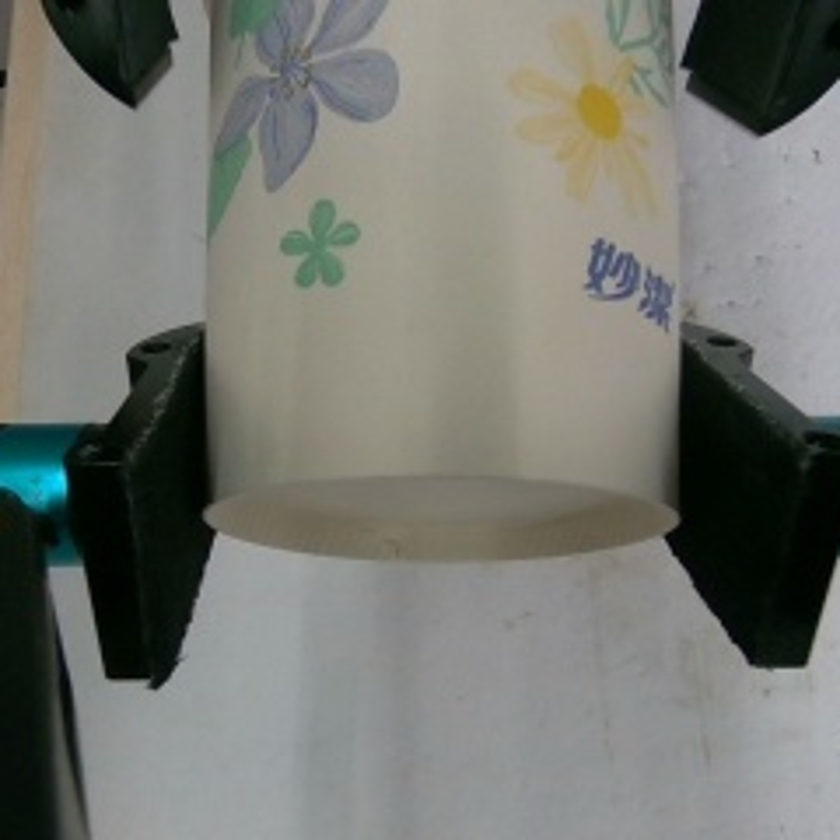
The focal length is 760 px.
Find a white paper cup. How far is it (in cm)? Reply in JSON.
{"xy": [446, 292], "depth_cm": 6.6}
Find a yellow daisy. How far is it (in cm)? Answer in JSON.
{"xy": [596, 106], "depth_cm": 7.1}
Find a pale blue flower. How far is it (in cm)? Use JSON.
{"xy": [330, 78], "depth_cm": 7.1}
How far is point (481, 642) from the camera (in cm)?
18.3
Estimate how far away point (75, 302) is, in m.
0.20
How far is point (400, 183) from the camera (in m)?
0.07
